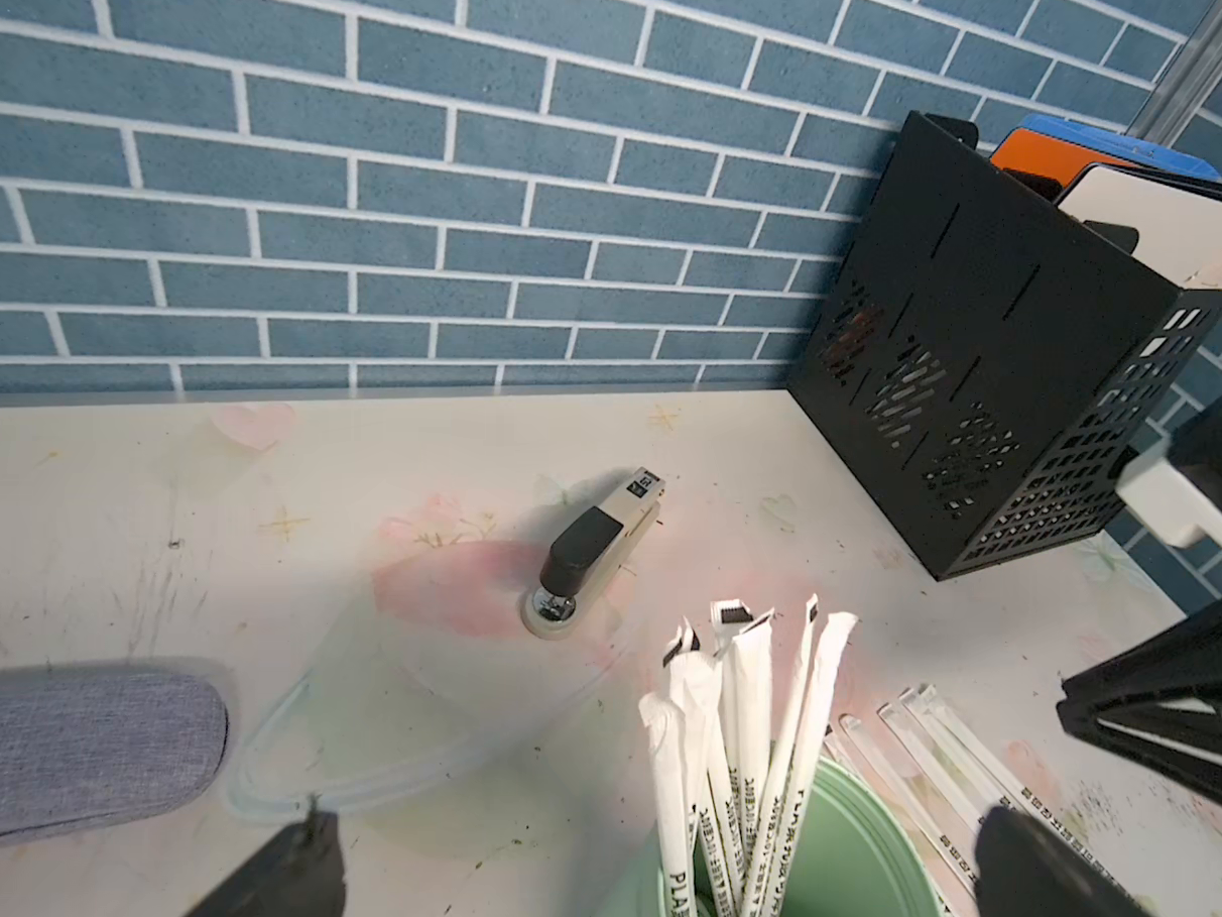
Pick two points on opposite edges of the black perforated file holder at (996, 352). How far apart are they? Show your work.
Actual size ≈ 26.7 cm
Edge pixels: (899, 531), (1065, 214)
Apparent size = sqrt((1065 - 899)^2 + (531 - 214)^2) = 358 px
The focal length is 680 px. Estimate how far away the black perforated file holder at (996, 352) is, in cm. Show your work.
Distance from the camera = focal length * actual size / apparent size = 680 * 26.7 / 358 = 50.7 cm
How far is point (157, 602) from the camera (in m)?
0.38
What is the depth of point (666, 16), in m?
0.46
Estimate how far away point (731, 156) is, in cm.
55.0
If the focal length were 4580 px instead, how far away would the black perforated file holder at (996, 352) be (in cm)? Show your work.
Distance from the camera = focal length * actual size / apparent size = 4580 * 26.7 / 358 = 341.6 cm
